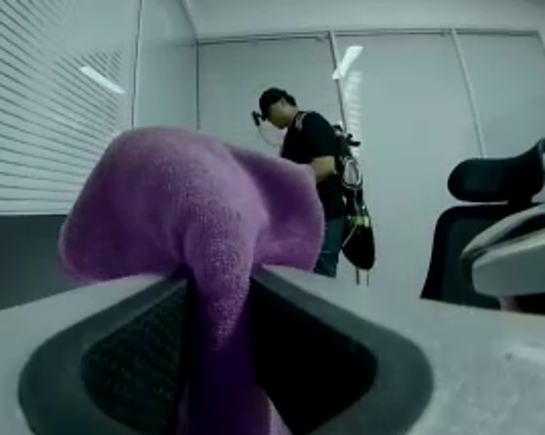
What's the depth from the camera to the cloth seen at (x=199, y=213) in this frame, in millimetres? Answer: 111 millimetres
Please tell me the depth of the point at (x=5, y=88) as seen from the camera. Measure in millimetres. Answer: 373 millimetres
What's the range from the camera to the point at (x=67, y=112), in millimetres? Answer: 586 millimetres
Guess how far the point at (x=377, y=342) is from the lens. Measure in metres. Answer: 0.070 metres
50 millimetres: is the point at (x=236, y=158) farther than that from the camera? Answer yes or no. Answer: Yes
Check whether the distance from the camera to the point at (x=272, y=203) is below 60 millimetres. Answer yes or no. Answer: No
